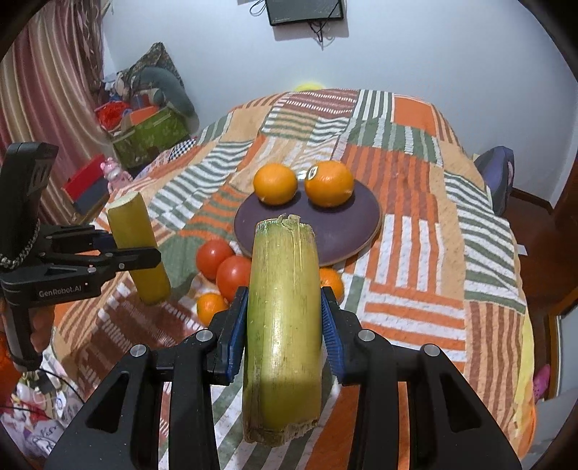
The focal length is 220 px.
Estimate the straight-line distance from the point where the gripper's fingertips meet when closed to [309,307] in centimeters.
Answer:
3.7

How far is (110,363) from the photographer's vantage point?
17.3 cm

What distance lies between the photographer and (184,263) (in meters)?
0.278

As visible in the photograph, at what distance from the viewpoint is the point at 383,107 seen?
464 millimetres

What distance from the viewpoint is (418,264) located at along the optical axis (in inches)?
8.37

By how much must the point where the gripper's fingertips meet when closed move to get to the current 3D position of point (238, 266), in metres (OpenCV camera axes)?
(-0.043, -0.011, 0.080)

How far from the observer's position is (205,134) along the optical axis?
1.822 ft

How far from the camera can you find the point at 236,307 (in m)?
0.096

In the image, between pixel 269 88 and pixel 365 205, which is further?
pixel 269 88

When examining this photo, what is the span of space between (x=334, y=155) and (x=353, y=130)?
0.093m

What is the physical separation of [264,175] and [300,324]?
0.250 metres

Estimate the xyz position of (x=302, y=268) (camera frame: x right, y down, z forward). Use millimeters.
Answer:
(9, 13, 102)

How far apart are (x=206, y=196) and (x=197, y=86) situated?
1.385 metres

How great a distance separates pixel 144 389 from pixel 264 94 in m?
1.489

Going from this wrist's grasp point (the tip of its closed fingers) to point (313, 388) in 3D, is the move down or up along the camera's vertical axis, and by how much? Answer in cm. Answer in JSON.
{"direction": "down", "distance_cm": 2.6}

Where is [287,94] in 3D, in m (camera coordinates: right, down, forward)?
(0.014, -0.419, 0.546)

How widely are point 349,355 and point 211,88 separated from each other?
1.654m

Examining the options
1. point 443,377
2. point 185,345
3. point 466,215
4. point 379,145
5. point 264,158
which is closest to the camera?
point 443,377

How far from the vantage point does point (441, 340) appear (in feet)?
0.501

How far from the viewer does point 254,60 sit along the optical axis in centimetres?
101.5

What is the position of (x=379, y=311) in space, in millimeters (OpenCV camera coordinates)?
(91, 67, 189)

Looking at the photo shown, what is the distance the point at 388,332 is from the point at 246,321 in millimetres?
142

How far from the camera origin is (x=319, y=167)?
277 millimetres

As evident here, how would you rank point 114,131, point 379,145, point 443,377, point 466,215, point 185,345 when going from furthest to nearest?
point 114,131
point 379,145
point 466,215
point 185,345
point 443,377

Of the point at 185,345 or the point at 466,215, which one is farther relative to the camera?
the point at 466,215

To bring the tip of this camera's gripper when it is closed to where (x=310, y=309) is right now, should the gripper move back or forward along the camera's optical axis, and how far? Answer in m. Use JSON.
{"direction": "back", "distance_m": 0.035}
